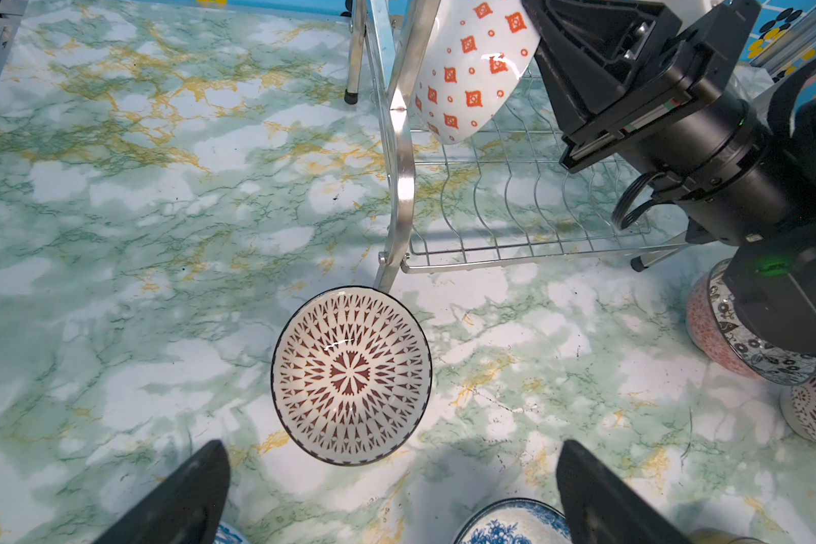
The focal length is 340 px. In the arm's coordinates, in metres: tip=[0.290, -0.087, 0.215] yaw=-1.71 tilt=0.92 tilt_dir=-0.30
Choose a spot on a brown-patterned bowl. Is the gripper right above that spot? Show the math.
Brown-patterned bowl: at (350, 374)
Where the gripper would land: (340, 443)
Error right in the image ≈ 0.008 m
Error up in the image ≈ 0.048 m
Image right, in the arm's axes = (cos(yaw), sin(yaw)) = (cos(-1.71), sin(-1.71)) = (-0.139, -0.990)
Image up, in the arm's axes = (-sin(yaw), cos(yaw)) = (0.990, -0.139)
Move = error right · image right + error up · image up = 0.008 · (-0.139, -0.990) + 0.048 · (0.990, -0.139) = (0.046, -0.015) m
Target = tip + move = (0.290, -0.087) + (0.046, -0.015) = (0.336, -0.102) m
Distance to move = √(0.046² + (-0.015)²) = 0.048 m
Lined up (within 0.02 m)? 0.048 ≥ 0.02, so no
